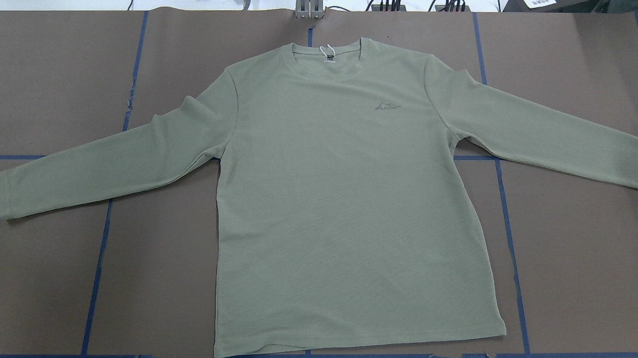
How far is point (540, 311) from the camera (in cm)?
79.1
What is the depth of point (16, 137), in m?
0.906
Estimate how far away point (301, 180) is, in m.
0.880
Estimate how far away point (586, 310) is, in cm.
79.3
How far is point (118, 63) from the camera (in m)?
0.982
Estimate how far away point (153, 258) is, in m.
0.820
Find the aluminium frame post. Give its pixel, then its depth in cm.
(308, 5), 98.7 cm
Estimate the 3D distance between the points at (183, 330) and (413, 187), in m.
0.527
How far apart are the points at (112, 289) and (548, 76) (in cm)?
104.7
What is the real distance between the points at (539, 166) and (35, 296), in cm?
103.1
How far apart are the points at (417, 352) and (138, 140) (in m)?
0.709
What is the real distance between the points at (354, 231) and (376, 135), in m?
0.225
